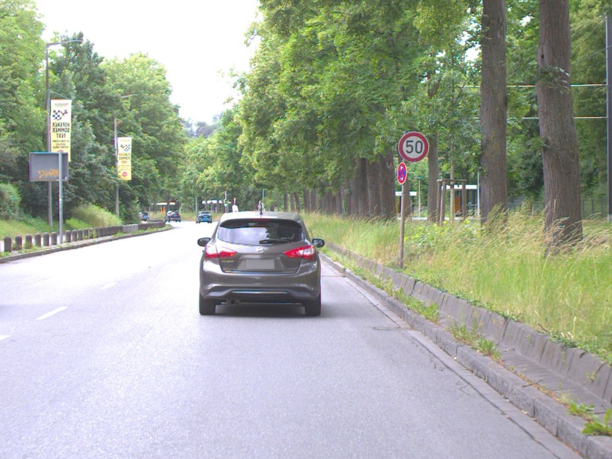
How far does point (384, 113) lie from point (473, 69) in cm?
1427

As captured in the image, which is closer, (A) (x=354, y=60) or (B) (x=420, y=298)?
(B) (x=420, y=298)

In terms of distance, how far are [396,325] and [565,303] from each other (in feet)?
22.3

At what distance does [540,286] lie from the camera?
17.1 meters

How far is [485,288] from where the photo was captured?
2318 cm

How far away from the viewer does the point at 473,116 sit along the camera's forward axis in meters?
40.5

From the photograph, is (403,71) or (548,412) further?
(403,71)

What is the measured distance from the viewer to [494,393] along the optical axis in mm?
14018

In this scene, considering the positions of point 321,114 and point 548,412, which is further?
point 321,114

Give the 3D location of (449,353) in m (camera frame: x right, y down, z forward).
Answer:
(1.56, 1.34, 17.83)

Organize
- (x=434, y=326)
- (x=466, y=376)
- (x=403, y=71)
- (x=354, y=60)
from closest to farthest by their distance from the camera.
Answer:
(x=466, y=376)
(x=434, y=326)
(x=354, y=60)
(x=403, y=71)

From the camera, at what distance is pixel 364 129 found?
2291 inches

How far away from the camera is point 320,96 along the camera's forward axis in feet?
172

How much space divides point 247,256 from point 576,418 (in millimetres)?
11668

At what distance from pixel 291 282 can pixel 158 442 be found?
11.9 metres

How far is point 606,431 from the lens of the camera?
403 inches

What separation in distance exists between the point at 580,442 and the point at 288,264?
11.9 m

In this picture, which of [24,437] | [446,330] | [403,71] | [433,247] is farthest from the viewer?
[403,71]

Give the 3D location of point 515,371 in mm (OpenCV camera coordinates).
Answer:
(1851, 1243, 14528)

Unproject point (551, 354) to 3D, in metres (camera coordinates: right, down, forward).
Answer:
(2.17, 1.10, 14.57)

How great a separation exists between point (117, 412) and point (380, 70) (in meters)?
36.2

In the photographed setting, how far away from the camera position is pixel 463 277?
83.0 ft

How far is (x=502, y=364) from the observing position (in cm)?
1514
